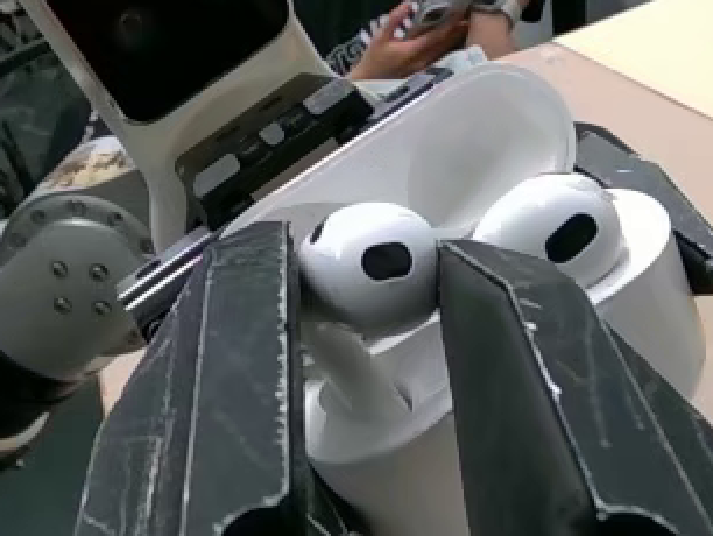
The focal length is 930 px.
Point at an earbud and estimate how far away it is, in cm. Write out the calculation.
Position in the image: (560, 220)
Edge pixels: (502, 195), (624, 248)
Size in pixels = √((624 − 502)² + (248 − 195)²) = 133 px
Physical size ≈ 1.8 cm
Depth = focal length × physical size / size in pixels = 930 × 1.8 / 133 = 12.6 cm
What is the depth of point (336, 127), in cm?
17.0
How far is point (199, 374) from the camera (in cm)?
6.8
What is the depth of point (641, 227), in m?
0.133
